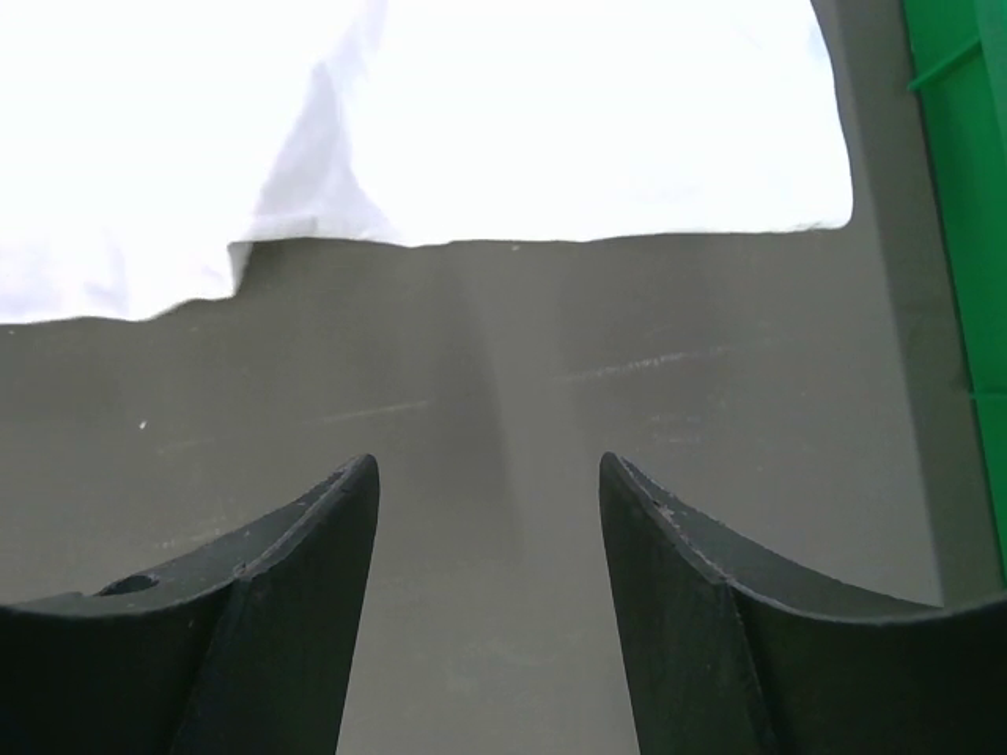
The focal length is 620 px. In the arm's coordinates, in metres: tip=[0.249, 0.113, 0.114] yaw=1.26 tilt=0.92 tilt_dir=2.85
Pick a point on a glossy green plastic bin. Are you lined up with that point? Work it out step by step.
Glossy green plastic bin: pixel (955, 35)
Spot straight below the gripper: (498, 442)
Gap right in the image ≈ 0.167 m
Gap up in the image ≈ 0.151 m
Image right, in the arm's axes = (cos(yaw), sin(yaw)) = (cos(1.26), sin(1.26)) = (0.306, 0.952)
Image up, in the arm's axes = (-sin(yaw), cos(yaw)) = (-0.952, 0.306)
Move = gap right * image right + gap up * image up = 0.167 * (0.306, 0.952) + 0.151 * (-0.952, 0.306) = (-0.093, 0.205) m
New position = tip + move = (0.249, 0.113) + (-0.093, 0.205) = (0.156, 0.318) m
Distance to move = sqrt((-0.093)^2 + 0.205^2) = 0.225 m
Lined up (within 0.02 m)? 0.225 >= 0.02, so no
